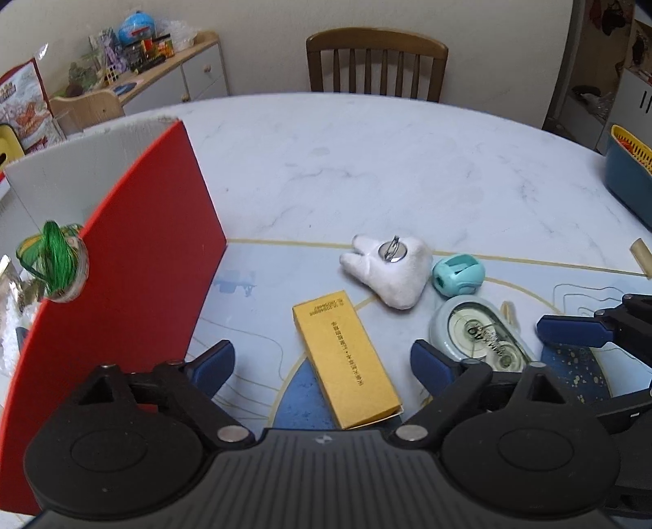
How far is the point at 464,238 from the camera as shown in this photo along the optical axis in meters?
0.23

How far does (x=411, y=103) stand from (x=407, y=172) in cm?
18.5

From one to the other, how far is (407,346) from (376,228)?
9.9 cm

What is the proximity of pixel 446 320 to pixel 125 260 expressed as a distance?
0.17 meters

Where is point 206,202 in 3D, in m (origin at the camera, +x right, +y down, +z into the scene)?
(-0.076, -0.045, 0.188)

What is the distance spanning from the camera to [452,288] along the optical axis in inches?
7.14

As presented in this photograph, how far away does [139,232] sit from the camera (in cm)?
12.7

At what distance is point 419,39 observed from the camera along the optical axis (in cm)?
70.6

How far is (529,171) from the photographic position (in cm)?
28.9

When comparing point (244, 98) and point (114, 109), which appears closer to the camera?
point (244, 98)

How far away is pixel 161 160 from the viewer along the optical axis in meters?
0.13

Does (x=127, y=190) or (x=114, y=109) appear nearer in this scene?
(x=127, y=190)

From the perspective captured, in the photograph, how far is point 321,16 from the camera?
0.74 meters

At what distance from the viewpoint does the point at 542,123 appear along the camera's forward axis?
2.980ft

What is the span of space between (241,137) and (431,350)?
1.058 ft

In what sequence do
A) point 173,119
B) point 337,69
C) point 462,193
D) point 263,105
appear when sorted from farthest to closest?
point 337,69, point 263,105, point 462,193, point 173,119

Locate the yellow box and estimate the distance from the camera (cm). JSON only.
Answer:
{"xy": [344, 358], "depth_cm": 14.2}

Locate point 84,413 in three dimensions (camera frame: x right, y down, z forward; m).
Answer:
(-0.060, 0.036, 0.053)
